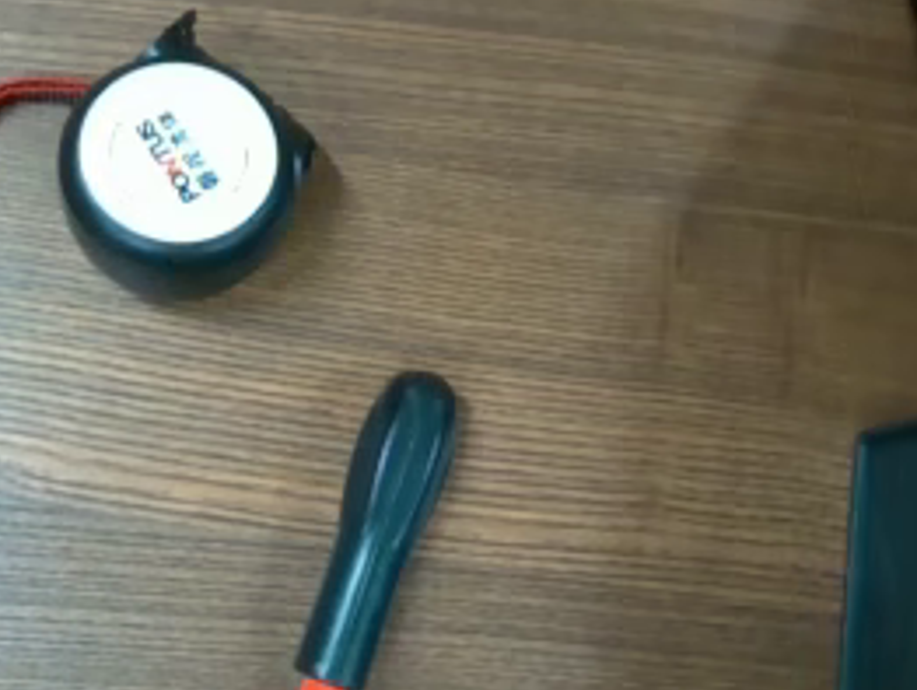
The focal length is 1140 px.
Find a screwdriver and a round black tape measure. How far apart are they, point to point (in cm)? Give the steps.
Screwdriver: pixel (404, 453), depth ≈ 26.8 cm
Round black tape measure: pixel (183, 155), depth ≈ 25.6 cm
Gap across the image ≈ 8.5 cm
Depth gap = 26.8 - 25.6 = 1.2 cm
Total distance = √(gap across the image² + depth gap²) = √(8.5² + 1.2²) = 8.6 cm
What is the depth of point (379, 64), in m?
0.308
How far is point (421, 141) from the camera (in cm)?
30.6
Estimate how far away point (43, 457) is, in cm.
27.5
